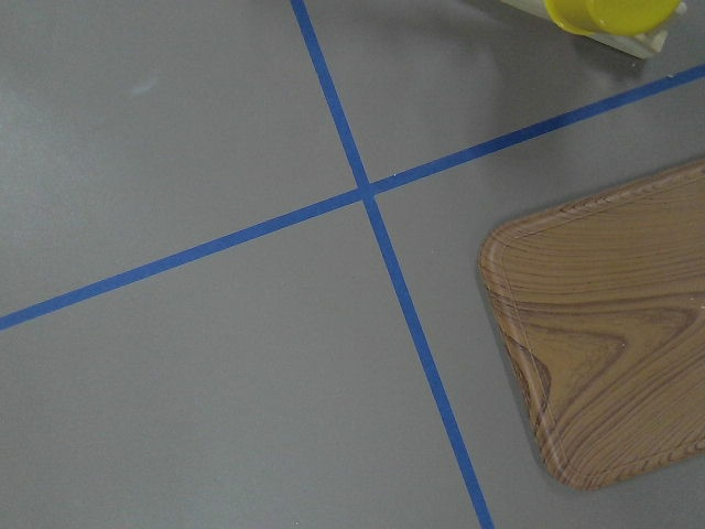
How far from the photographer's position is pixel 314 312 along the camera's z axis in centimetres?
41.1

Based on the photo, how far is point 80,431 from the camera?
411 millimetres

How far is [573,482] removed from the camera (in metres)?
0.39

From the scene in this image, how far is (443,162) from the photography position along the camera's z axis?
413 millimetres

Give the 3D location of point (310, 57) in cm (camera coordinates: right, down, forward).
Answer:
(-3.4, -17.0, 41.5)

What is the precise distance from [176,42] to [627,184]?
379 mm

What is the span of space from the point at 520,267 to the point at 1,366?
42.2cm

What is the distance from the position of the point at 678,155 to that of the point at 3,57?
0.56 meters

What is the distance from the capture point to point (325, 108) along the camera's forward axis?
41.5cm

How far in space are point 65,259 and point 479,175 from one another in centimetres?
34.2

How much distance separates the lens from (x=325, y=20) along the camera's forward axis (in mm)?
416

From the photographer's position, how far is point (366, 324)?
1.348 ft

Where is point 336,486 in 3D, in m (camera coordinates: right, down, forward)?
(-0.013, 0.176, 0.409)

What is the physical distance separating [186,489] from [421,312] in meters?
0.24

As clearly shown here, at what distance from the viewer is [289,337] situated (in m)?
0.41

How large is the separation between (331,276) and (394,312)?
0.06 metres

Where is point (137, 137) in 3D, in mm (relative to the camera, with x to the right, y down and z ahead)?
(-175, -105, 415)

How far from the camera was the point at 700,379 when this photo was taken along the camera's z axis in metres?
0.39
